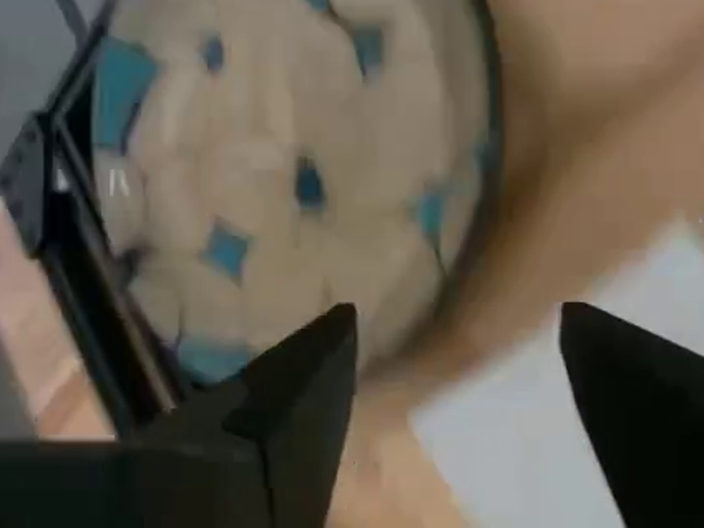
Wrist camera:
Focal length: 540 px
Straight-line range from the fingertips to the speckled bowl @ (276, 148): 6.3in.
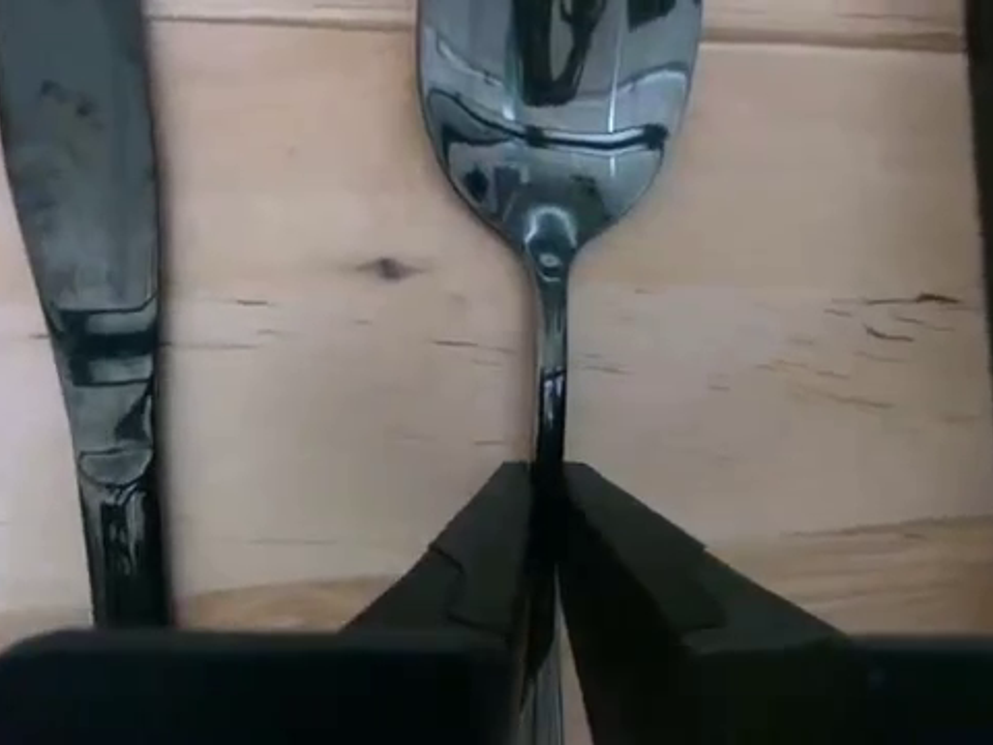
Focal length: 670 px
Straight-line range from the fingertips to the spoon @ (547, 125): 2.2in.
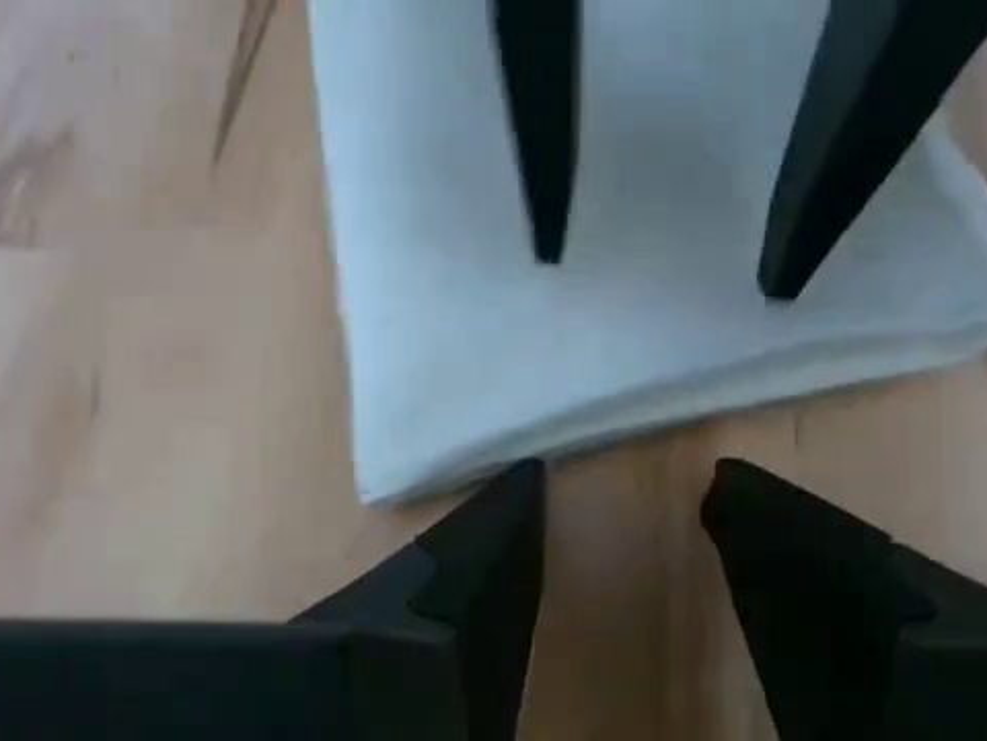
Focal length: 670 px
Straight-line range from the fingertips to the napkin @ (671, 268): 1.6in.
